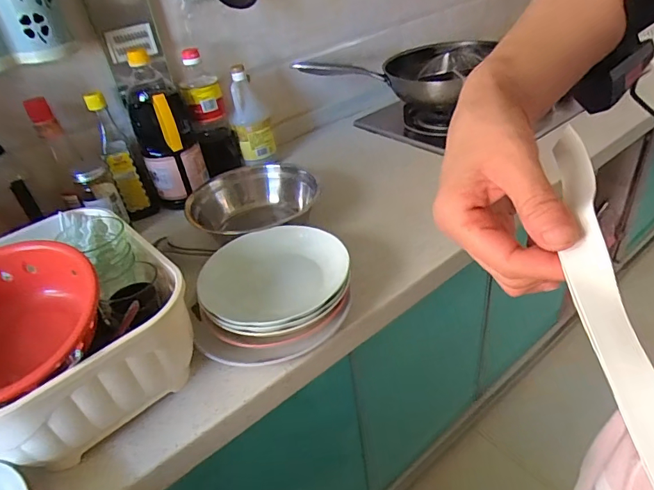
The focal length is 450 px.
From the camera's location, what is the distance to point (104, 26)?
80.2cm

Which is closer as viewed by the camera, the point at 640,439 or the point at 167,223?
the point at 640,439

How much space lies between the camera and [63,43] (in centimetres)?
70.2

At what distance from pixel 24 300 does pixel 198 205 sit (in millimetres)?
309

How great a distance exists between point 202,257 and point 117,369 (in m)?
0.312

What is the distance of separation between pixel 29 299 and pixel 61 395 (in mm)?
156

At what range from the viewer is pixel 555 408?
1.279 m

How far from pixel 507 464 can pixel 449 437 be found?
17.7 cm

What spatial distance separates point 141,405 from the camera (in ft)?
1.650

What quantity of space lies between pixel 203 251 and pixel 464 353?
0.807 m

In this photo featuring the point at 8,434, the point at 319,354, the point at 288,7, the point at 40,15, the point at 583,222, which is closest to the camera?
the point at 583,222

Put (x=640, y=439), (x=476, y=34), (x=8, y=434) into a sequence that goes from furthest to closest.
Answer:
(x=476, y=34)
(x=8, y=434)
(x=640, y=439)

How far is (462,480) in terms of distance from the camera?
1.161 meters

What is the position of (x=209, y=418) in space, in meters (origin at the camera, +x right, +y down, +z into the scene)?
(-0.135, 0.198, 0.517)

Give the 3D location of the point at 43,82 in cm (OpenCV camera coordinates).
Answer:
(-46.1, -26.5, 73.6)

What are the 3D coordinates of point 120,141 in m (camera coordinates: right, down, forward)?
(-0.385, -0.195, 0.845)

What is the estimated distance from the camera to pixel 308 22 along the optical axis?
100.6 cm

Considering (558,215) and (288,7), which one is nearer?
(558,215)

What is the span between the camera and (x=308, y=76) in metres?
1.040

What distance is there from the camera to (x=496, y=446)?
3.964 ft

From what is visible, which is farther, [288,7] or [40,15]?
[288,7]

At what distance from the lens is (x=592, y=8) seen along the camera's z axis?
0.987 feet

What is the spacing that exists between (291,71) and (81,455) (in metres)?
0.834
